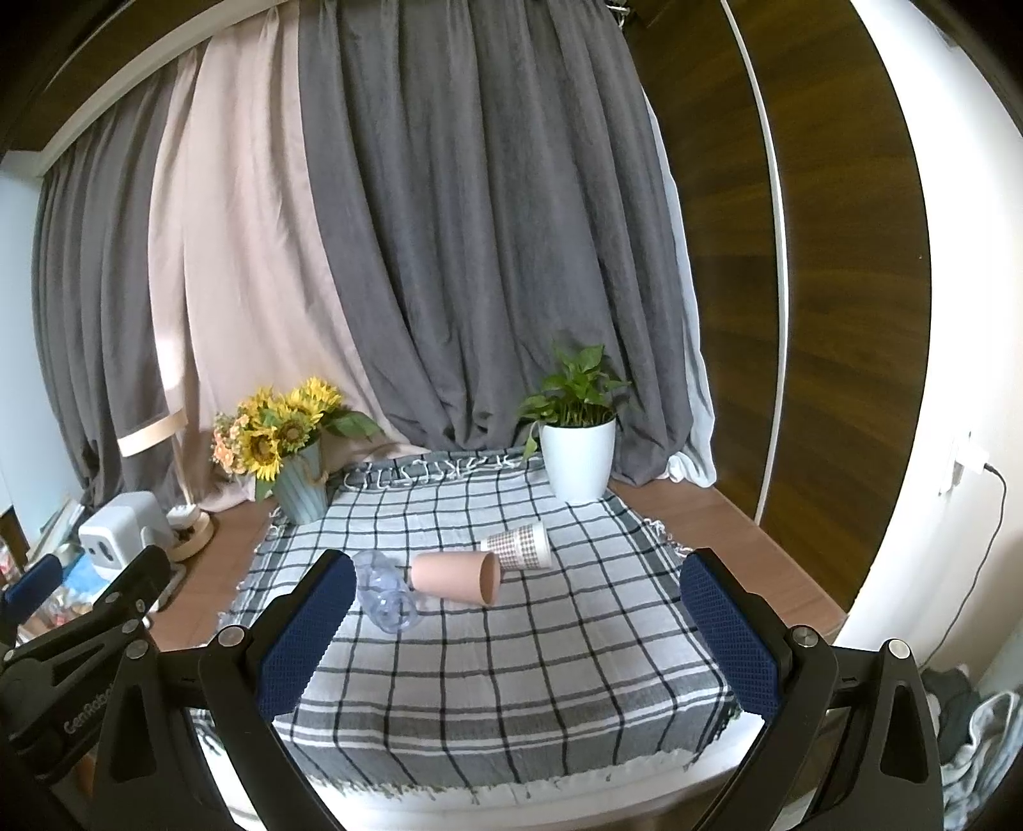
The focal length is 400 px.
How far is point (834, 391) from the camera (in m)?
0.39
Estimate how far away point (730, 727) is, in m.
0.33
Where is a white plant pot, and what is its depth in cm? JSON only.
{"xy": [577, 454], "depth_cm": 66.7}
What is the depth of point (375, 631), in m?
0.45
